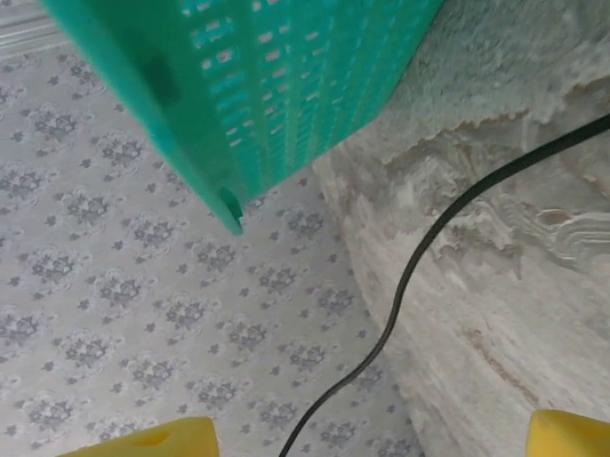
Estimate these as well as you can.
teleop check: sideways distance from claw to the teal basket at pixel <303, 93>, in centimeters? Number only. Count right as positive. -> -2.1
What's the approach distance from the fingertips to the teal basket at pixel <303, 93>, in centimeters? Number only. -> 8.1
